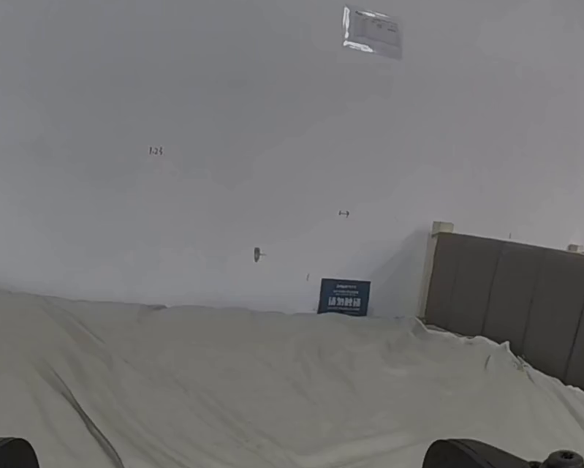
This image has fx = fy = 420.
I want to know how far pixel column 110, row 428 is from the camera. 46.5 centimetres
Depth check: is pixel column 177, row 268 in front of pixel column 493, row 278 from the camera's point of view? no
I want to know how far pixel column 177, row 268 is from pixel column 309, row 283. 42.0 centimetres
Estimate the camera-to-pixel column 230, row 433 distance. 52.4 centimetres
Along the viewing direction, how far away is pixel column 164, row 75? 115.6 centimetres
